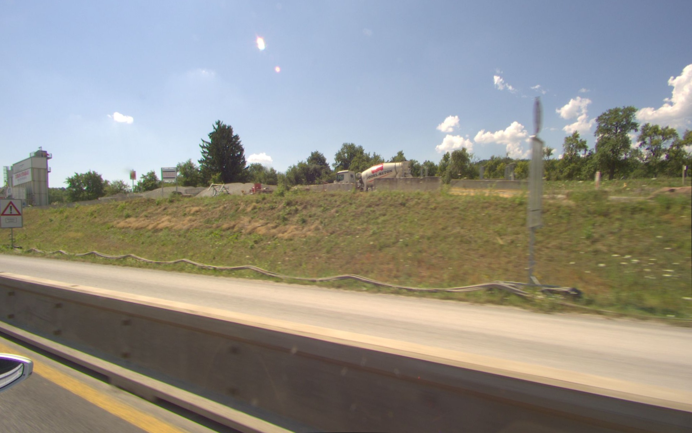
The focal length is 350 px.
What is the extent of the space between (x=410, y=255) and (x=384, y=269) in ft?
3.77

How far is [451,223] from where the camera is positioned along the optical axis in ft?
47.4

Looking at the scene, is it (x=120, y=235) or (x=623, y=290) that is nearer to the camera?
(x=623, y=290)

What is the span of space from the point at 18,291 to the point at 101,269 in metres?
8.84

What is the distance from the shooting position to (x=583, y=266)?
10.0 meters

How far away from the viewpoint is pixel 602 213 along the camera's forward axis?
1243 cm

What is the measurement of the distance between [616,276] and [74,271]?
16.3 metres

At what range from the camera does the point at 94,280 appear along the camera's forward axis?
9.90 m

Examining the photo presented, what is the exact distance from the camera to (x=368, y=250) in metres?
13.8

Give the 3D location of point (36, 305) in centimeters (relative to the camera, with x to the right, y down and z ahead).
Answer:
(-399, 101, 455)

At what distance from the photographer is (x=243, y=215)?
2068 cm

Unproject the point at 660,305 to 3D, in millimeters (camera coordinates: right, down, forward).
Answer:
(6632, 1675, 7480)

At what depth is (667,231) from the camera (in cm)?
1093

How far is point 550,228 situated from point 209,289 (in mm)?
11312

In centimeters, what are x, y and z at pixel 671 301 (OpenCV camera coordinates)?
(712, 165, 774)

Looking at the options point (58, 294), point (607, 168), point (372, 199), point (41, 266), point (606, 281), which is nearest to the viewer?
point (58, 294)

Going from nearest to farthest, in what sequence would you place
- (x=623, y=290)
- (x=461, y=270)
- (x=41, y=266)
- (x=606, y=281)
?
(x=623, y=290) < (x=606, y=281) < (x=461, y=270) < (x=41, y=266)

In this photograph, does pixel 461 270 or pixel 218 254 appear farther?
pixel 218 254

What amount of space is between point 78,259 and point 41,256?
9.11ft

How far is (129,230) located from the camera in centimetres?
2435

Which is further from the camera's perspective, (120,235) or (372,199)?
(120,235)

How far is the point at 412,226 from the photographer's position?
49.5 ft

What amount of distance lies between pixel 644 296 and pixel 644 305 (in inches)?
22.8
